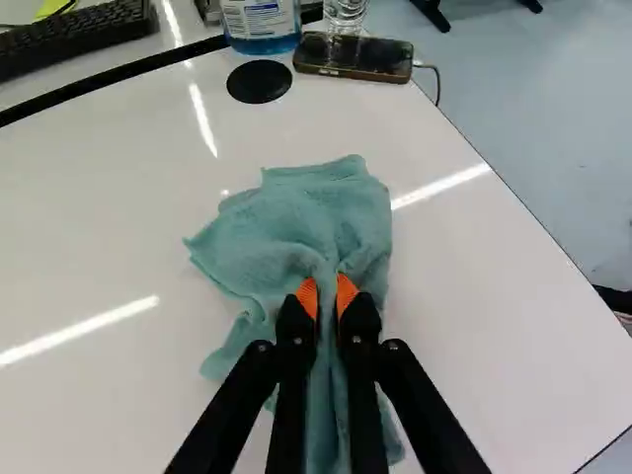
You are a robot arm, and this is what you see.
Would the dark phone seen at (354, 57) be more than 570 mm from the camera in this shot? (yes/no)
No.
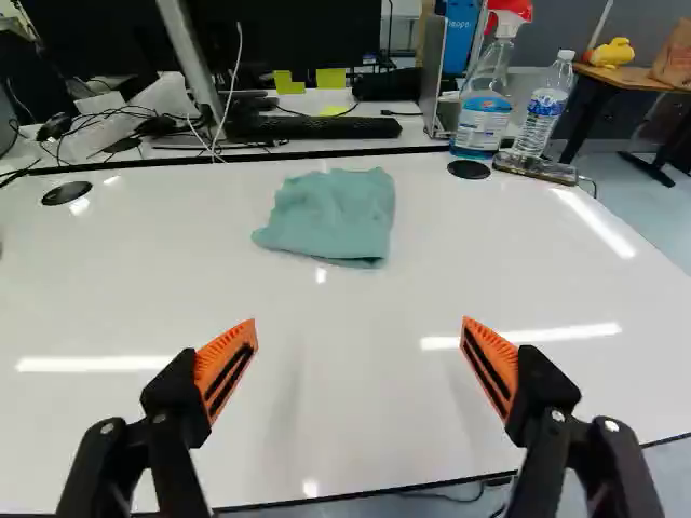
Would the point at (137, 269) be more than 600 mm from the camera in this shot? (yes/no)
No.
